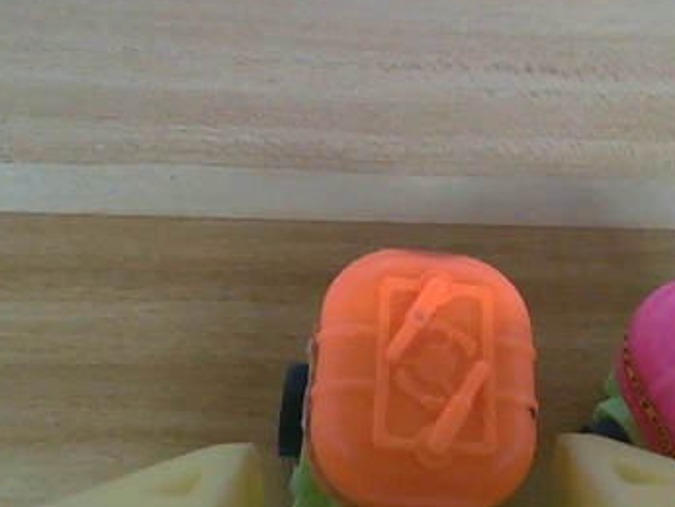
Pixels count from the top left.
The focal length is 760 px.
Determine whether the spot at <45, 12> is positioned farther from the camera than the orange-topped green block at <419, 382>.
Yes
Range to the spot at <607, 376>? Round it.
12 centimeters
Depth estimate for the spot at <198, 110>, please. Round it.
14 centimeters
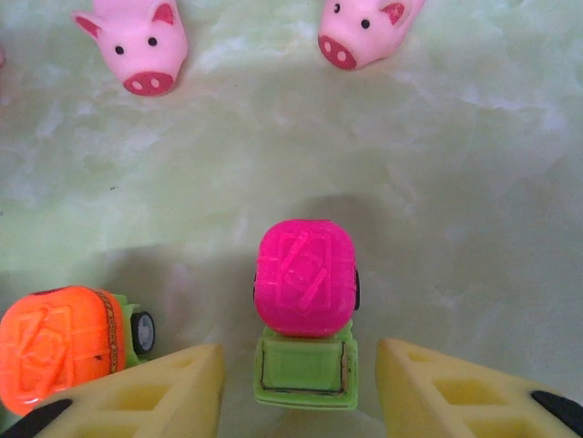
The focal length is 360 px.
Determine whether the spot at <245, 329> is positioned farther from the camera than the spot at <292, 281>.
Yes
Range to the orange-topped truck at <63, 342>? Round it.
8 centimeters
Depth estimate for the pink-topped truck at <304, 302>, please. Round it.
8 centimeters
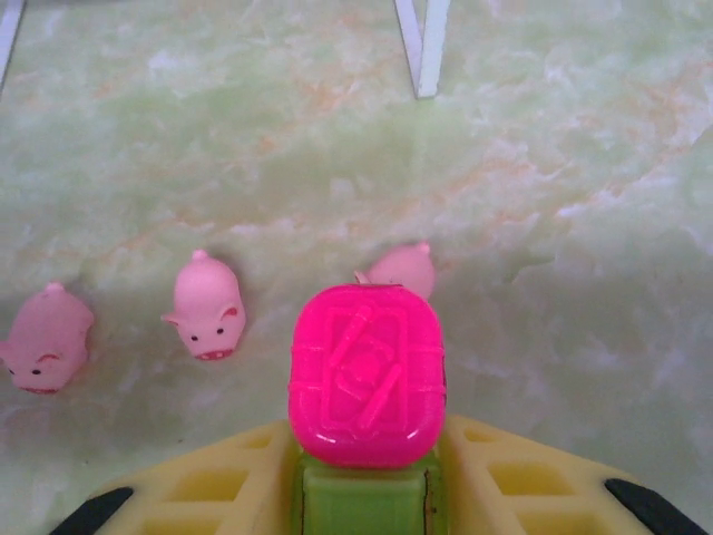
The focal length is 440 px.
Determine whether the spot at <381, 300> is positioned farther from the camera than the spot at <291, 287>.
No
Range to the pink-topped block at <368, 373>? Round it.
7 centimeters
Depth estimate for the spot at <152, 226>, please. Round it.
24 centimeters
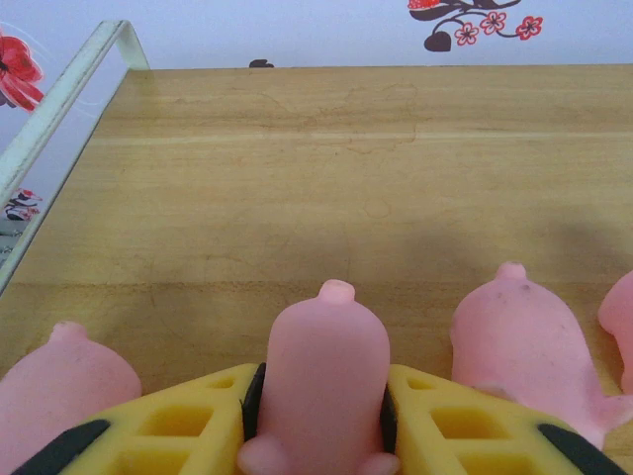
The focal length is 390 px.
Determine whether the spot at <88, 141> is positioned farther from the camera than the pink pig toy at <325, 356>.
Yes
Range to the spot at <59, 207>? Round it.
14 centimeters
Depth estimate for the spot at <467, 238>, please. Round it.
13 centimeters
